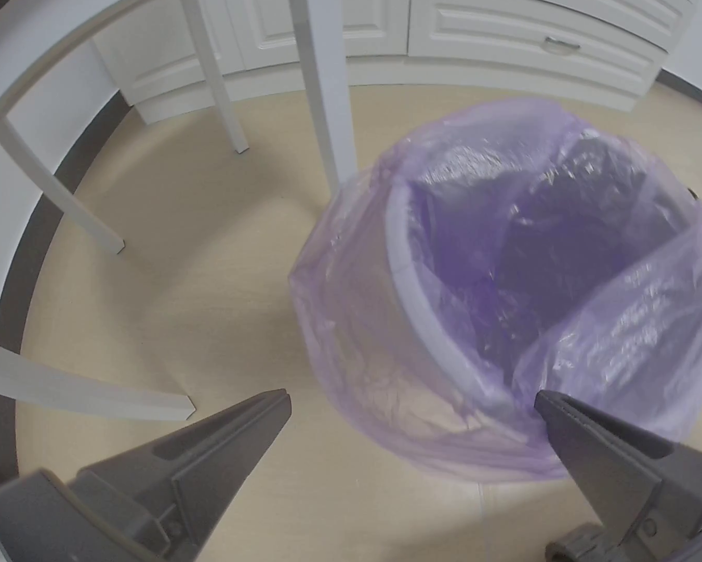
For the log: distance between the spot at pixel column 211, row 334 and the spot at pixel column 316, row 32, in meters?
0.380 meters
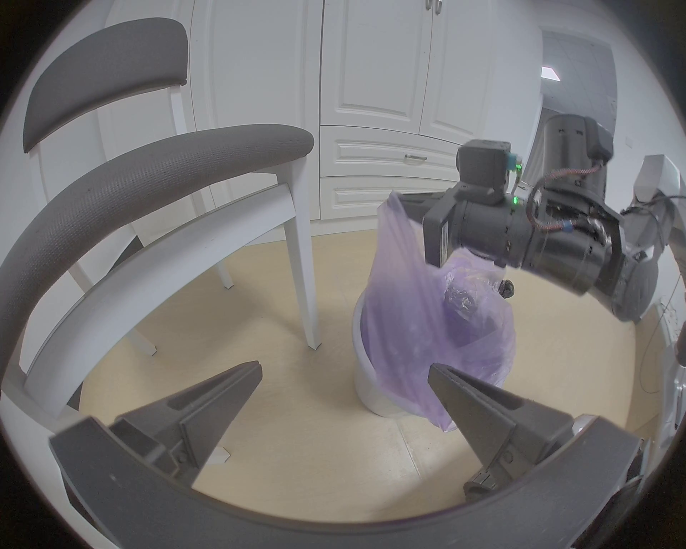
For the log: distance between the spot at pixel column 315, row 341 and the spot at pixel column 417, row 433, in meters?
0.307 meters
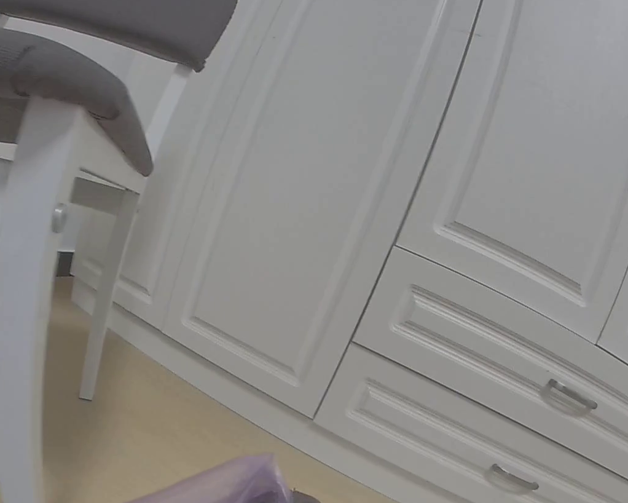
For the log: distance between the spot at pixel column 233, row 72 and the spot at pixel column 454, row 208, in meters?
0.527 meters
